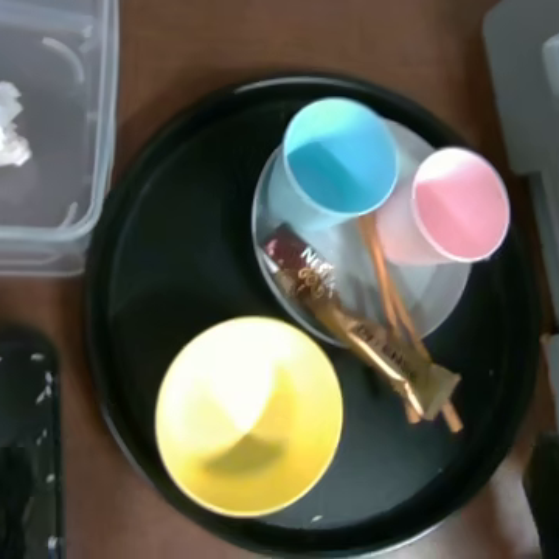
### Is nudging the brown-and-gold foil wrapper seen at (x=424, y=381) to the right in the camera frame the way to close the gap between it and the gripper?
no

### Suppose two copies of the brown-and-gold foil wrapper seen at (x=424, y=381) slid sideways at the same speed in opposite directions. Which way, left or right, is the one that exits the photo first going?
right

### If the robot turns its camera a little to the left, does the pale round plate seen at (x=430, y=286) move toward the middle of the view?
no

